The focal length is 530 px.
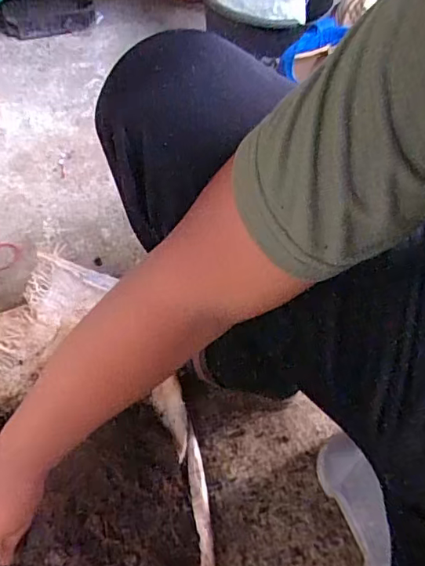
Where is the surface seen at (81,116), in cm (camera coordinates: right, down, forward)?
(-25.0, -32.1, 98.6)

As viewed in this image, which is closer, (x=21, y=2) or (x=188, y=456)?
(x=188, y=456)

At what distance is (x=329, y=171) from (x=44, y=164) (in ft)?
2.427

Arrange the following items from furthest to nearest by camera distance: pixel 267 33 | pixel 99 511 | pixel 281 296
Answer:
pixel 267 33 > pixel 99 511 > pixel 281 296

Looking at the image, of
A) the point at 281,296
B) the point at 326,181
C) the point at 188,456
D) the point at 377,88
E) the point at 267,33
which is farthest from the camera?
the point at 267,33

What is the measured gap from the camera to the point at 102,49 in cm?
109.5

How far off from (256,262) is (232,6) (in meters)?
0.736

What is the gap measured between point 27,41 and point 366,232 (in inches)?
40.05

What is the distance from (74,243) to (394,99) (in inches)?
25.78

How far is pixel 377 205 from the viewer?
289 millimetres

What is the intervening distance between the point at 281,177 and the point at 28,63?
932 mm

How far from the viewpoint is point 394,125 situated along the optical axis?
0.264 metres

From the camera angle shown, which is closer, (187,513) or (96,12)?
(187,513)

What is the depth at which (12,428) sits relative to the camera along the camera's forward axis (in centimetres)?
45.8

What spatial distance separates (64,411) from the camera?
16.95 inches

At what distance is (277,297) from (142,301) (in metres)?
0.093

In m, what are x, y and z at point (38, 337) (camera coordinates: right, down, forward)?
(-0.242, 0.075, 0.727)

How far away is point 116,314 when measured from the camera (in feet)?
1.221

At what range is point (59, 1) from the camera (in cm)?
111.9

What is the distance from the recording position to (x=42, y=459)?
0.470m

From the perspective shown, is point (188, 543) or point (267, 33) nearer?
point (188, 543)

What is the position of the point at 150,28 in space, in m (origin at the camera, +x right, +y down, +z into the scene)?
(-0.147, -0.603, 1.212)

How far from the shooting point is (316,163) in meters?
0.290
